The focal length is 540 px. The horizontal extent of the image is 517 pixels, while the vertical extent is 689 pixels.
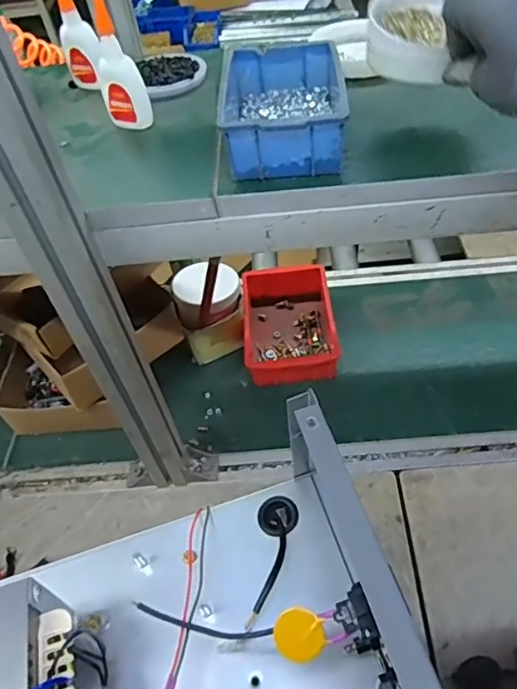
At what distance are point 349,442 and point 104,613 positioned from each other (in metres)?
0.404

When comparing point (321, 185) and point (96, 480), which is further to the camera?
point (96, 480)

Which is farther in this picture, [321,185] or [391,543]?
[391,543]

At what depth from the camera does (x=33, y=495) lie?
0.723m

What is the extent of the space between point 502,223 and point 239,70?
27.4 cm

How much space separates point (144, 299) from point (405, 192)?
1.424ft

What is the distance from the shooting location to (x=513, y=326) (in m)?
0.806

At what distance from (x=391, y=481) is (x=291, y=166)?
1.393ft

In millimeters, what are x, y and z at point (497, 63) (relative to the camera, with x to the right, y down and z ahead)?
(147, -174, 319)

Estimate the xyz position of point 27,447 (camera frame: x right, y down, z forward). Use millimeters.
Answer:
(-313, 140, 764)

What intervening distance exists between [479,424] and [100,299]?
524 mm

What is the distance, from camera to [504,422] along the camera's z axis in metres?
0.720

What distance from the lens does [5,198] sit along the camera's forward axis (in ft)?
1.235

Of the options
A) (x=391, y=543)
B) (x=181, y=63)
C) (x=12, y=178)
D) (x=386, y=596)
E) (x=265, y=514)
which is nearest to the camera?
(x=386, y=596)

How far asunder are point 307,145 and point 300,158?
0.013m

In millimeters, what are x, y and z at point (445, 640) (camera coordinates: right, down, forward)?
(192, 303, 555)

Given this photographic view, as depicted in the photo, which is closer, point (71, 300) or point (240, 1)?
point (71, 300)

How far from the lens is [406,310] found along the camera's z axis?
861 millimetres

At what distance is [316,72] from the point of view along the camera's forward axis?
486 mm

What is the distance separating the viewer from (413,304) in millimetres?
864

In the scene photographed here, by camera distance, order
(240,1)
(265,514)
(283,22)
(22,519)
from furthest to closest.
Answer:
(240,1) > (283,22) > (22,519) > (265,514)

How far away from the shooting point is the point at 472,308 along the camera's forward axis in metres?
0.841

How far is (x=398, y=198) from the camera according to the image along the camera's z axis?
427 millimetres
